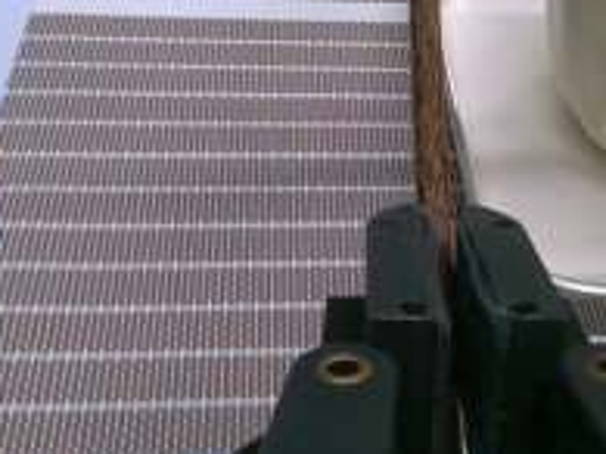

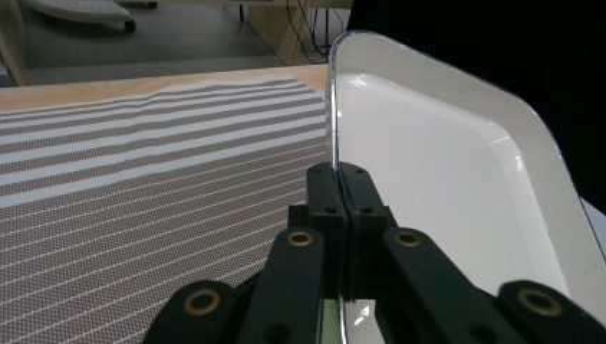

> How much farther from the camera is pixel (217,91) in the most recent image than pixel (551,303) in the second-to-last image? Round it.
31 centimetres.
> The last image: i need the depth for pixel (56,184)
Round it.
25 centimetres.
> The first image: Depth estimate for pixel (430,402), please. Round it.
8 centimetres.
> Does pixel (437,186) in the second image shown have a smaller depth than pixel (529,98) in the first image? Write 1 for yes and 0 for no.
1
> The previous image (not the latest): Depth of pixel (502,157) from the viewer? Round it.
20 centimetres.
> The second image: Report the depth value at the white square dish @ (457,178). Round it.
17 centimetres.
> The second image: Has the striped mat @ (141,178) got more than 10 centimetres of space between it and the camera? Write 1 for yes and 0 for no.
1
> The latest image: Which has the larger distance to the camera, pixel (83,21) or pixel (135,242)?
Pixel (83,21).
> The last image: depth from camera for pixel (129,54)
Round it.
141 centimetres.
